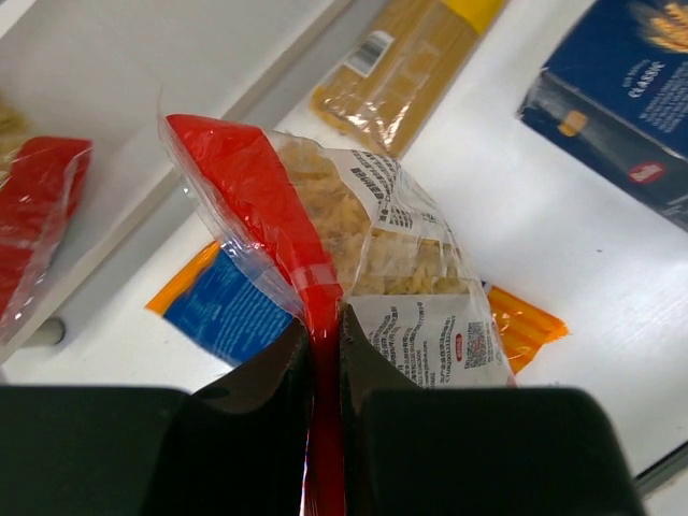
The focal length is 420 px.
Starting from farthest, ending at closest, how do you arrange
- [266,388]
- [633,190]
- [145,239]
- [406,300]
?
[145,239] > [633,190] > [406,300] > [266,388]

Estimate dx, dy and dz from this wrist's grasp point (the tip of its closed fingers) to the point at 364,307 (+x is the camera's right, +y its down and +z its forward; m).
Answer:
(0.014, 0.000, 0.005)

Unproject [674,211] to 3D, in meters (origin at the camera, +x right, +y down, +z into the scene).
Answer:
(0.241, -0.037, 0.304)

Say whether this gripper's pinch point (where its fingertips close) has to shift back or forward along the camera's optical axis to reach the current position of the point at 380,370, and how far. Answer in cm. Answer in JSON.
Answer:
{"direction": "back", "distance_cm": 6.3}

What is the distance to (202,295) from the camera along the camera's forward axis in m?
0.320

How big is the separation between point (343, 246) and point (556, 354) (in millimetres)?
249

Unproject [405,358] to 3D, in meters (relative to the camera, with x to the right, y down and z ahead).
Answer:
(0.024, 0.038, 0.167)

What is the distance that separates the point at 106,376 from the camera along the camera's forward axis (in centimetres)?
37.3

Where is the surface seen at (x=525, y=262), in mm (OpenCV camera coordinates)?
(143, 1, 332)

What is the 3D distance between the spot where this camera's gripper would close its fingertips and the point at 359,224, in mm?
34

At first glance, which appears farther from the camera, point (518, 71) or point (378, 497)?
point (518, 71)

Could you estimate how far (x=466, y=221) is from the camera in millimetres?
342

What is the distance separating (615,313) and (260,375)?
32.4cm

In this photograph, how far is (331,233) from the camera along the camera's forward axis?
0.485 ft

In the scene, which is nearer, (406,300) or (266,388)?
(266,388)

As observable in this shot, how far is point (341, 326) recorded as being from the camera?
0.118 meters

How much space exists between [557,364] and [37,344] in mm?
434

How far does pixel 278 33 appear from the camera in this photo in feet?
1.014

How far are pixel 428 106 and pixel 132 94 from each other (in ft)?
0.764

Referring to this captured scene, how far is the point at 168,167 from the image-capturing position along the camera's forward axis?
311 millimetres

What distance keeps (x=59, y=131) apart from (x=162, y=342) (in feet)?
0.620

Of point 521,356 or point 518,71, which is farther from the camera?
point 518,71

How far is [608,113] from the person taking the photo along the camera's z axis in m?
0.268

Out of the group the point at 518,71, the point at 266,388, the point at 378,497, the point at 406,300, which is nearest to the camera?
the point at 378,497

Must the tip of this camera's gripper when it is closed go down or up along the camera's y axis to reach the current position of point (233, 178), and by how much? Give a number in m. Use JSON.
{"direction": "up", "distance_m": 0.045}

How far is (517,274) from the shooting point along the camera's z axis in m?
0.332

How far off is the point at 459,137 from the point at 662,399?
0.251m
